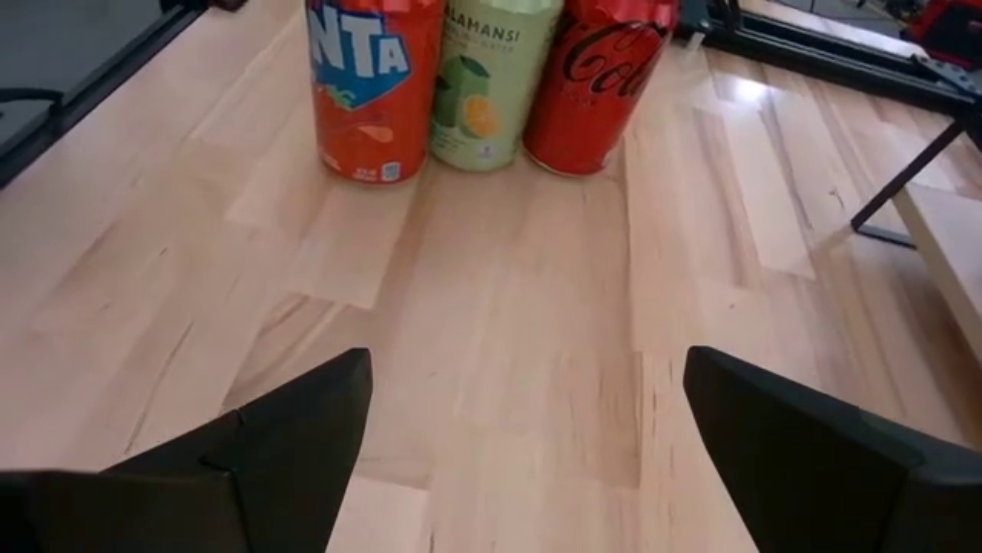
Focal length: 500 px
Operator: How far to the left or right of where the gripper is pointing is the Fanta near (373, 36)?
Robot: About 6.2 centimeters to the left.
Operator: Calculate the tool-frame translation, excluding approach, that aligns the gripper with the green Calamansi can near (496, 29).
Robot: Move the gripper 0.6 centimeters to the left and 8.6 centimeters up.
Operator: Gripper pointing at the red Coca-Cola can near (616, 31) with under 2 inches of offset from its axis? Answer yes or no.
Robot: no
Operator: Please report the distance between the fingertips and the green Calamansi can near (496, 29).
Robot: It measures 20.0 centimeters.
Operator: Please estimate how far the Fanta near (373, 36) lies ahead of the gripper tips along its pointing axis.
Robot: Close to 15.1 centimeters.
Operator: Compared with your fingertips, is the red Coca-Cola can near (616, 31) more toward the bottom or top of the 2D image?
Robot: The red Coca-Cola can near (616, 31) is closer to the top edge than the fingertips.
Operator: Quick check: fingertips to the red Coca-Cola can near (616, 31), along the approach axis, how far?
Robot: Still 19.5 centimeters.
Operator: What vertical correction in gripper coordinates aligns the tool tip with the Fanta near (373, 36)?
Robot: The TCP, moving up or down in gripper coordinates to center on the Fanta near (373, 36), needs to go 8.0 centimeters up.
